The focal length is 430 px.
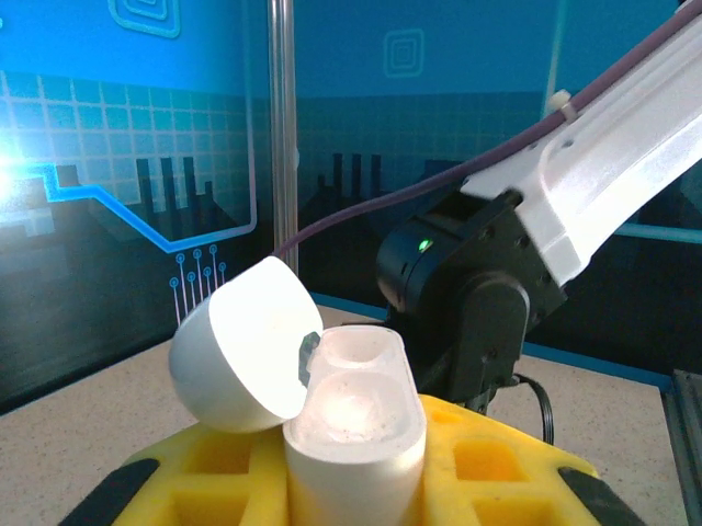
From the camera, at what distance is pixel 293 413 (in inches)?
2.45

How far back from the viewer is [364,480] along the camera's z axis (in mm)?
54

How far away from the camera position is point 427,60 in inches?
28.33

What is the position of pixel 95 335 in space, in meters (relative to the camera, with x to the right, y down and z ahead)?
(-0.380, 0.110, 0.632)

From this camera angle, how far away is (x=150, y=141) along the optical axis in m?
0.66

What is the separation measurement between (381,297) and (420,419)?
82.4cm

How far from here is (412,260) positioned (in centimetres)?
19.9

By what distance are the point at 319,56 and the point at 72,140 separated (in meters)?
0.46

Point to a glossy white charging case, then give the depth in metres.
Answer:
[353,427], 0.061 metres

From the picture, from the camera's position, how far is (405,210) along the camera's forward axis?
0.81 meters

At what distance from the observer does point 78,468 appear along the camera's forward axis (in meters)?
0.44

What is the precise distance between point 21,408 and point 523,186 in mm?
637

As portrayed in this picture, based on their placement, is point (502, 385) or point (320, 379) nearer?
point (320, 379)

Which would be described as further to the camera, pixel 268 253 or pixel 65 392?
pixel 268 253

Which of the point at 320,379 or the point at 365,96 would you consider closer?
the point at 320,379

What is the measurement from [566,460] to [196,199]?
0.77m

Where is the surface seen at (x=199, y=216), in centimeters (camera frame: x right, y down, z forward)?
(-27.1, -8.2, 76.2)

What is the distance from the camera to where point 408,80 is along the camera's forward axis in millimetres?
744
